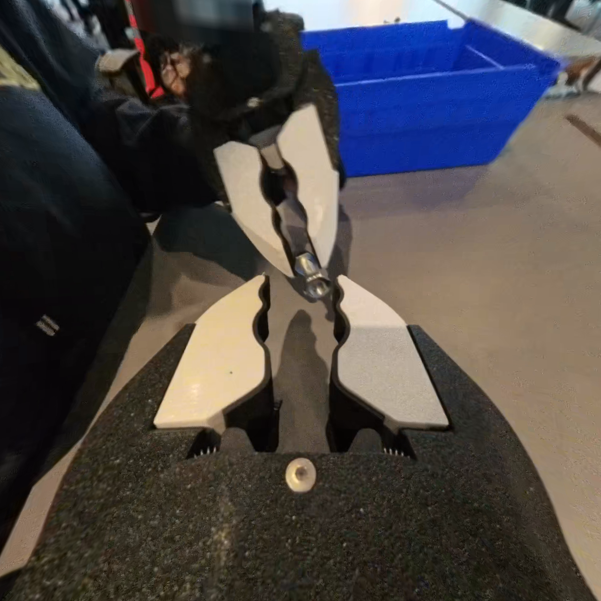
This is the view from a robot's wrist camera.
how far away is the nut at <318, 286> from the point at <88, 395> 19.6 centimetres
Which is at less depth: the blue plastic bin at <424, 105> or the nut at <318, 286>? the nut
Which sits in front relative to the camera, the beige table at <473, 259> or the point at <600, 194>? the beige table at <473, 259>
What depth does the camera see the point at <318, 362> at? 19.9 centimetres
